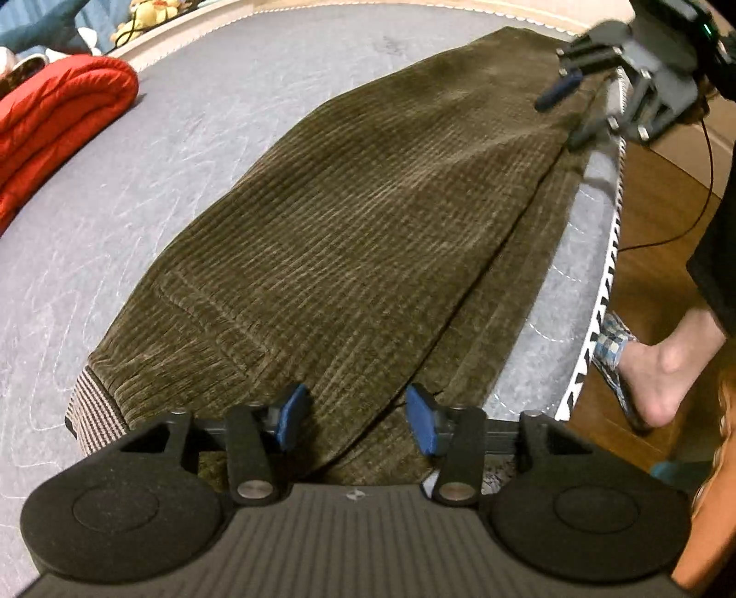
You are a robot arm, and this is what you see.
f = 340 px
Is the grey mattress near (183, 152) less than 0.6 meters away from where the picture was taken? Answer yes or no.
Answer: yes
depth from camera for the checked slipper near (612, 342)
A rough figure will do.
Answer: 46 centimeters
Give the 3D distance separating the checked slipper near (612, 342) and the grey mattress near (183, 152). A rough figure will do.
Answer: 72 centimeters
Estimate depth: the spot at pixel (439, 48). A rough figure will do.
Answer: 49 centimeters
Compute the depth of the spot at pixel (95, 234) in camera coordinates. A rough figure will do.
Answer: 33 centimeters
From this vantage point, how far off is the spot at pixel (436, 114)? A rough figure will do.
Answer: 29 centimeters
